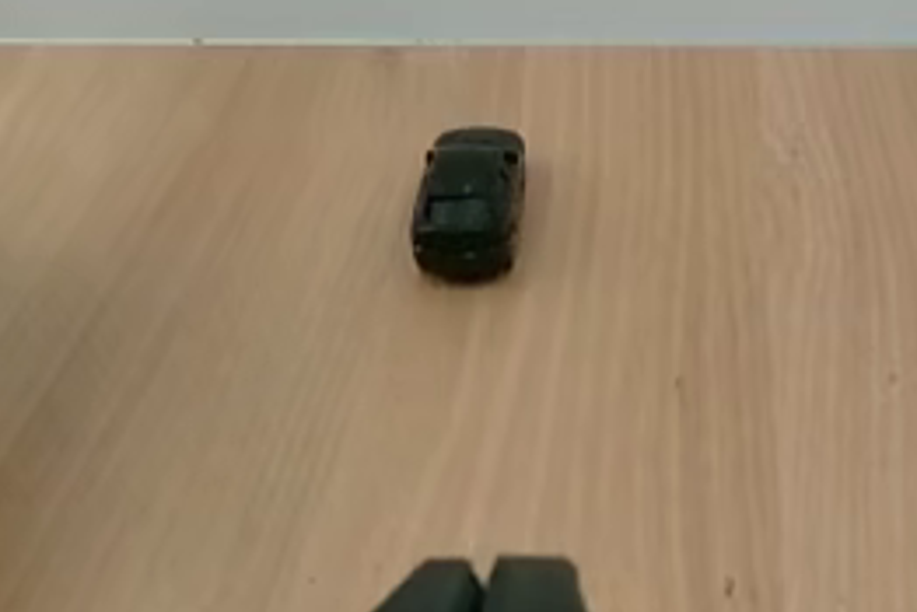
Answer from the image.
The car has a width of 29 mm.
